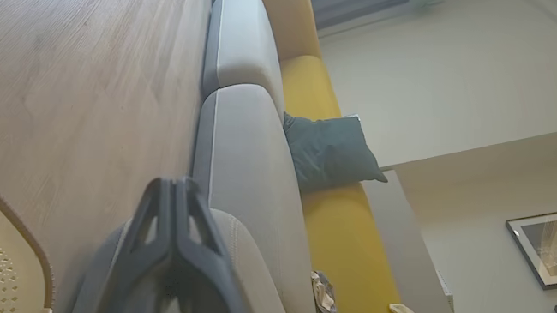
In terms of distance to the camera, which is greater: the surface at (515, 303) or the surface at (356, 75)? the surface at (356, 75)
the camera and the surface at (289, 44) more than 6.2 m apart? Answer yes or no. no
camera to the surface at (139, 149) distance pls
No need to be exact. ~1.2 m
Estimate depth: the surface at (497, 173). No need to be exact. ~2.6 m
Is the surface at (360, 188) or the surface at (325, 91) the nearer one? the surface at (360, 188)
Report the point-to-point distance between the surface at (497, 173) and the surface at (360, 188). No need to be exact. ~0.9 m
